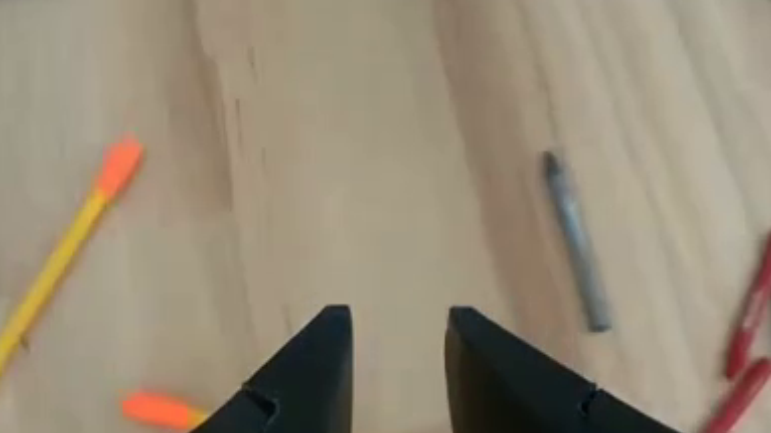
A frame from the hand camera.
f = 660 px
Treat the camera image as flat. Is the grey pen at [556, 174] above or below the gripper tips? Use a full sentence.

In the camera image, the grey pen at [556, 174] is above the gripper tips.

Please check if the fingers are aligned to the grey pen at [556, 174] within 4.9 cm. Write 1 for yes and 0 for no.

0

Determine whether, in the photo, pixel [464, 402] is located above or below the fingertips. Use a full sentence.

Pixel [464, 402] appears below the fingertips in the photo.

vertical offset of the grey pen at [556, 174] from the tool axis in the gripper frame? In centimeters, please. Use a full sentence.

The up/down offset of the grey pen at [556, 174] from the tool axis, in the gripper's own frame, is 3.2 cm down.

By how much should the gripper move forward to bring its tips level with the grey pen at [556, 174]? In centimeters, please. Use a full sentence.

The axial distance from the jaws to the grey pen at [556, 174] is 20.3 cm.

